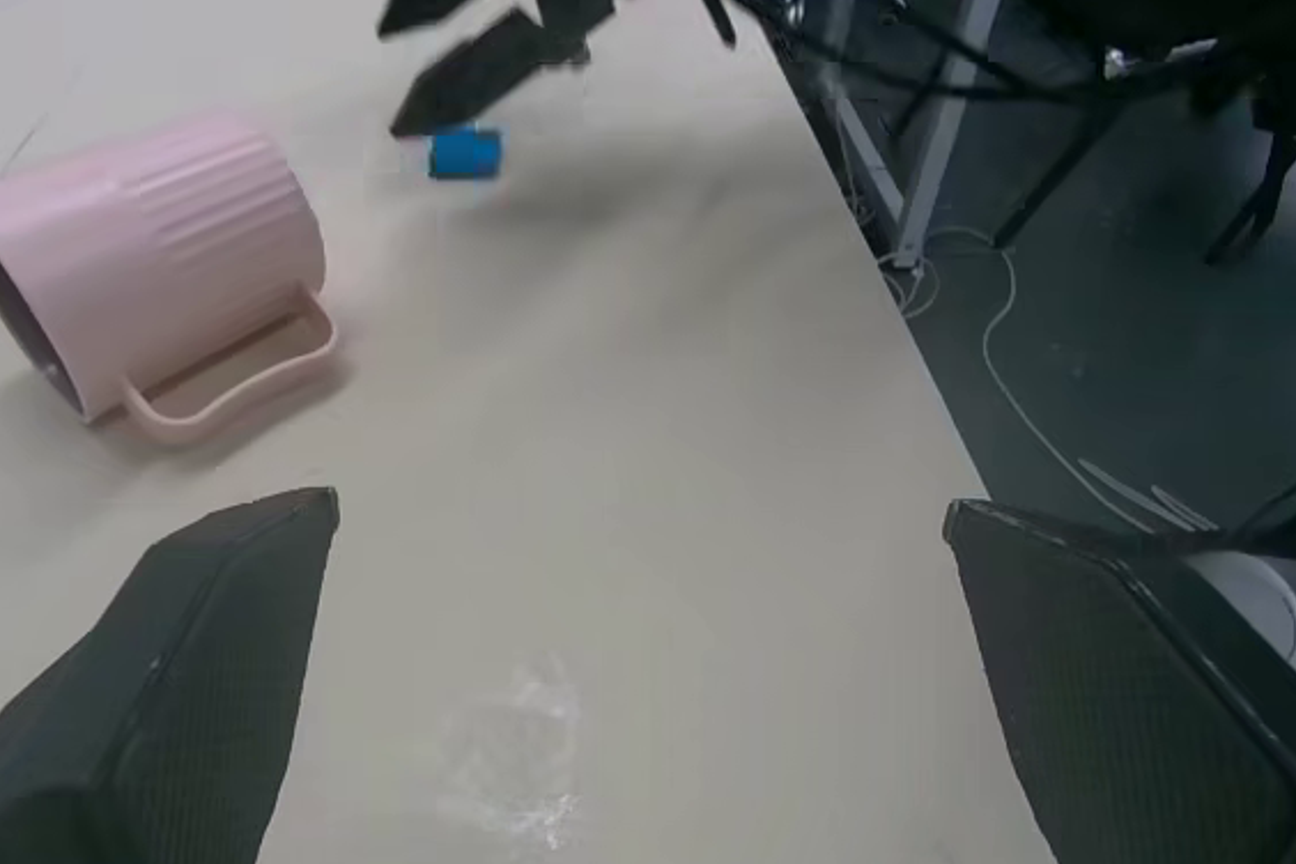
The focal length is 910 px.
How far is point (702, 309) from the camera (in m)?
0.35
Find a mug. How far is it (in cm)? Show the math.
Position in the image: (136, 258)
Endpoints: (108, 146), (199, 438)
Apparent span = √((199 - 108)² + (438 - 146)²) = 306 px
Real span ≈ 9.9 cm
Depth = focal length · real span / apparent span = 910 · 9.9 / 306 = 29.4 cm
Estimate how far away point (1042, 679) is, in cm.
8.3
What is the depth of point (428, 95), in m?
0.39
